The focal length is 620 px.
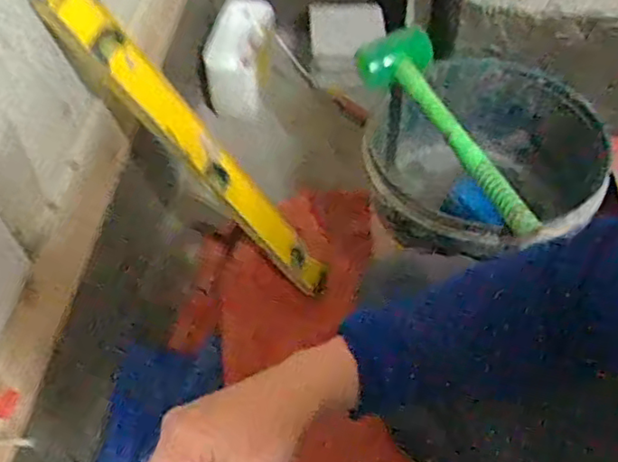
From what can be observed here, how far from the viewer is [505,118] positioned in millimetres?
957

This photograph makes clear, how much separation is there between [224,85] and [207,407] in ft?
3.105

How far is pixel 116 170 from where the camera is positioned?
2.682ft

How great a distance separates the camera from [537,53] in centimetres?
109.3

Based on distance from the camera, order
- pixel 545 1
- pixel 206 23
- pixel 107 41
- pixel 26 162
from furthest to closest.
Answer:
1. pixel 206 23
2. pixel 545 1
3. pixel 107 41
4. pixel 26 162

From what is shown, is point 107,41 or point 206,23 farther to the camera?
point 206,23

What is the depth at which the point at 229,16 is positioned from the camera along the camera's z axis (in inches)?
54.43

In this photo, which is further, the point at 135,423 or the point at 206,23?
the point at 206,23

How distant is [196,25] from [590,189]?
0.930 meters

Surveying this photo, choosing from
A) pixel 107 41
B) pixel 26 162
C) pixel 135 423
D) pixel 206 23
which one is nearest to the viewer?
pixel 26 162

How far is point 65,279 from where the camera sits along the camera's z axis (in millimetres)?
686

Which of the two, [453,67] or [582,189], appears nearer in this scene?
[453,67]

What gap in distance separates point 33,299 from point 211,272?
41.5 cm

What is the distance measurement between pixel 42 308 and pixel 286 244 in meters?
0.401

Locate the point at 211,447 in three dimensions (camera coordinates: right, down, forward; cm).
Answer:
(-6.1, 13.6, 39.3)

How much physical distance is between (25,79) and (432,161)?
0.616 meters

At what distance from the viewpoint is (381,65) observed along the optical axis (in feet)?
2.827

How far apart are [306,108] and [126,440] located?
0.742 m

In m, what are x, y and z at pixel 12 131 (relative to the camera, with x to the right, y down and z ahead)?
(-0.288, -0.097, 0.605)

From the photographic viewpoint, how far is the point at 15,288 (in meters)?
0.583

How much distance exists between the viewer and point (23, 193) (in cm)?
62.6

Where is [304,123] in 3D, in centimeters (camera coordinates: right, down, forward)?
(-0.9, -22.7, 131.2)

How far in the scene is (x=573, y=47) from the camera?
1.070 meters
